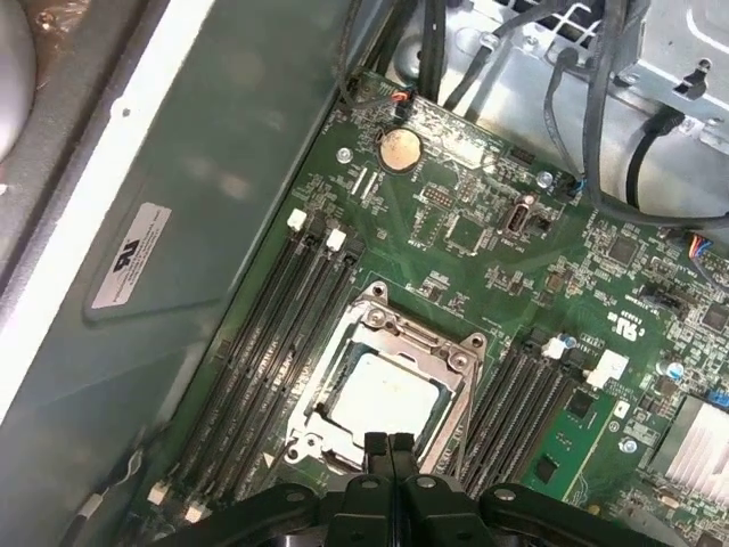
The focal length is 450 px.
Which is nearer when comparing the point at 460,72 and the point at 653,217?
the point at 653,217

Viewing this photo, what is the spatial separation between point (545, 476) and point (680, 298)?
0.370ft

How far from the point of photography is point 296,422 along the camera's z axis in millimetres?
227

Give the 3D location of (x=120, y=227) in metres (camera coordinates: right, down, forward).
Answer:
(-0.057, -0.012, 0.106)

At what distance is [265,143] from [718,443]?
9.89 inches

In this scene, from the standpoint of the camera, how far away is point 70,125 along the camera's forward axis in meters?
0.077

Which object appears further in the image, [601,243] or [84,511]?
[601,243]

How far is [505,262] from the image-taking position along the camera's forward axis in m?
0.226

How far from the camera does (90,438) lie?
6.08 inches

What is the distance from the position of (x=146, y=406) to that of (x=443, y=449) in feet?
0.465

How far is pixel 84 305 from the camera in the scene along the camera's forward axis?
0.355ft

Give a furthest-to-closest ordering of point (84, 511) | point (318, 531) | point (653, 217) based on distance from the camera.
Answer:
point (653, 217) → point (84, 511) → point (318, 531)

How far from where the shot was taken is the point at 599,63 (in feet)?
0.522

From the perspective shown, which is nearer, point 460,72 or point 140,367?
point 140,367

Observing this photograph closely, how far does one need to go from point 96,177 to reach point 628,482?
265 mm

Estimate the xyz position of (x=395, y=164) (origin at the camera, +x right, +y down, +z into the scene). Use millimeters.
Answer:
(17, -55, 220)

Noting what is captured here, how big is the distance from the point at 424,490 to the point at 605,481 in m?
0.168

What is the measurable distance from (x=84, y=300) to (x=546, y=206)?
20.2cm

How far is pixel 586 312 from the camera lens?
0.226m

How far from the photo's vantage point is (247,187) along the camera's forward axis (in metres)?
0.176

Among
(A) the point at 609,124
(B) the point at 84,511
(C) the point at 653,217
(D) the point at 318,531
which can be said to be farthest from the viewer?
(A) the point at 609,124

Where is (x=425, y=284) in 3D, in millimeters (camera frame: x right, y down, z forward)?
(32, 3, 227)

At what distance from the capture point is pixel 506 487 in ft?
0.362
